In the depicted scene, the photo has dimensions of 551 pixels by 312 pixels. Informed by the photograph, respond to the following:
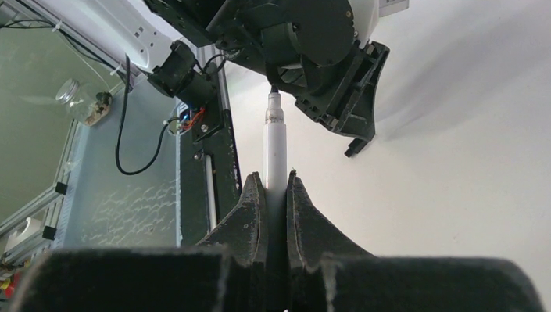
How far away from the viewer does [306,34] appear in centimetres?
21.7

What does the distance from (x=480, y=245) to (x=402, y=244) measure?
0.231 ft

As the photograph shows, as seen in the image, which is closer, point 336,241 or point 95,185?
point 336,241

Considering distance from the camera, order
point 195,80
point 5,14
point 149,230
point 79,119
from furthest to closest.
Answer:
point 79,119 → point 5,14 → point 195,80 → point 149,230

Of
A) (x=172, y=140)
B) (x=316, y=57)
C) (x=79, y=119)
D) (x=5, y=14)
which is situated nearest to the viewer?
(x=316, y=57)

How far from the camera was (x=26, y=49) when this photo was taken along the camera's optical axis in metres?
1.790

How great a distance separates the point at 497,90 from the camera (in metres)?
0.362

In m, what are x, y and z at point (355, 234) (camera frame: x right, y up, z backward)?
(0.090, -0.088, -0.380)

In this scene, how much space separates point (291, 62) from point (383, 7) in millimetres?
127

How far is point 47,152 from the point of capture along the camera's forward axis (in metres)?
1.777

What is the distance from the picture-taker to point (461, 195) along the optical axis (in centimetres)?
33.6

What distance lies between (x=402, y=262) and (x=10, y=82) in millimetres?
2224

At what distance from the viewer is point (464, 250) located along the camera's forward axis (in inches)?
12.33

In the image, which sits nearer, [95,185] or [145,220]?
[145,220]

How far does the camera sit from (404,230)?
35.2 cm

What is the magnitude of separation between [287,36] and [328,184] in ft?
0.801

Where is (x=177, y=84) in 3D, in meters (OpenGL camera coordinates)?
(-0.172, 0.126, -0.593)

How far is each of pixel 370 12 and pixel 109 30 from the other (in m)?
0.367

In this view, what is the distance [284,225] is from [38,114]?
7.053 ft

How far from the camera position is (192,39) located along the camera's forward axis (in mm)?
275

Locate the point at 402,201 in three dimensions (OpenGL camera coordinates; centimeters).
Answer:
(13.9, -4.9, -36.7)

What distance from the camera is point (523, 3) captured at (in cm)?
39.2

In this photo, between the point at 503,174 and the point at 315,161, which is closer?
the point at 503,174
